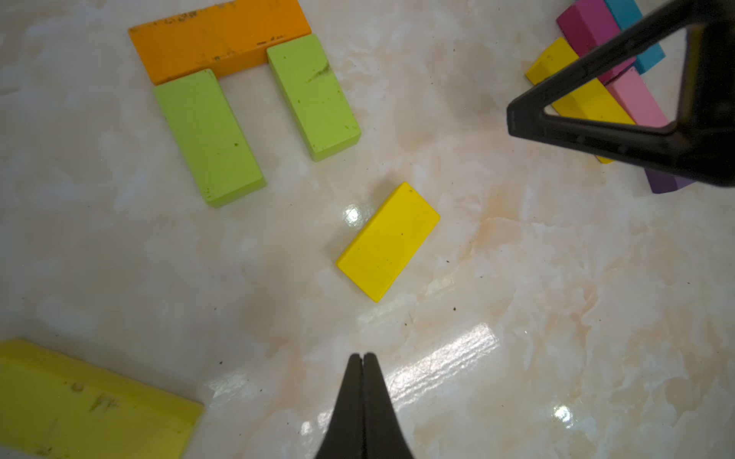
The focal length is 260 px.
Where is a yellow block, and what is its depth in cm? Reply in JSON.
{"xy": [387, 240], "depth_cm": 14.2}
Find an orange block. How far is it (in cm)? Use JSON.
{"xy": [219, 38], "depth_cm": 13.5}
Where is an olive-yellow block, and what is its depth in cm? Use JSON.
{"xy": [79, 405], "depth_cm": 11.0}
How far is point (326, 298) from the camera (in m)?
0.147
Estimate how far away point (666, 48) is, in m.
0.228
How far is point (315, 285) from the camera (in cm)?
14.7
